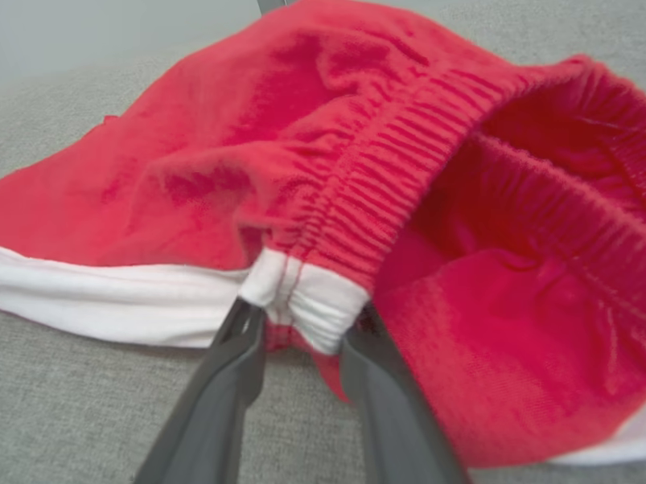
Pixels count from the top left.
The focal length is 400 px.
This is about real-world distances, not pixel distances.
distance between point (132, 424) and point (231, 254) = 6.8 centimetres
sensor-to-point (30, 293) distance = 14.6 centimetres
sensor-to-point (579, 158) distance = 11.5 centimetres
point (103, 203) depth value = 15.4 centimetres
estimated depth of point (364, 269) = 8.1 centimetres
